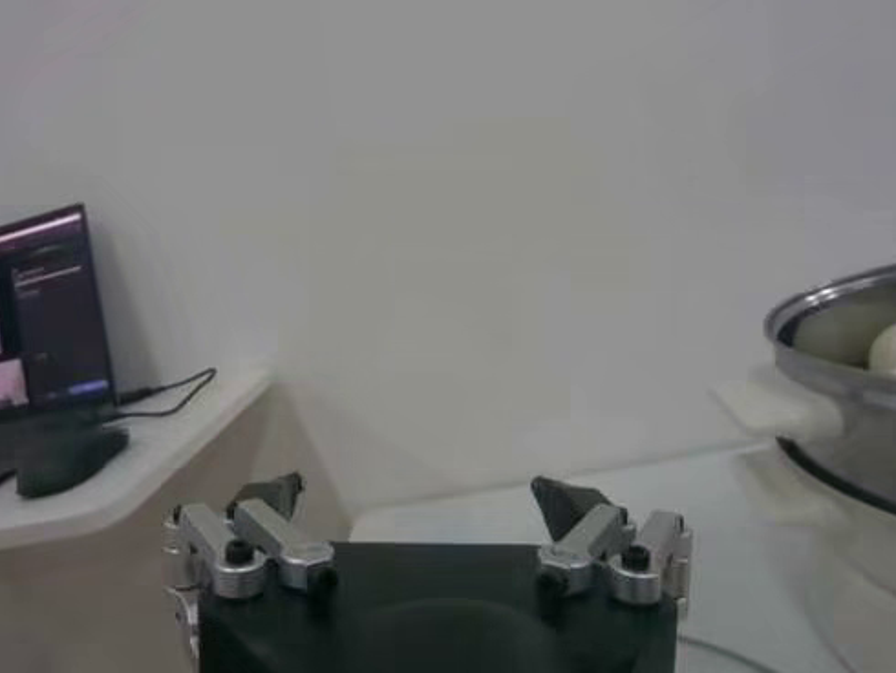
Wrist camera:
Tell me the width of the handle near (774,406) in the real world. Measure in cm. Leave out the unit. 6.3
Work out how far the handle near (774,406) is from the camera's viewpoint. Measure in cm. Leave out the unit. 33.9
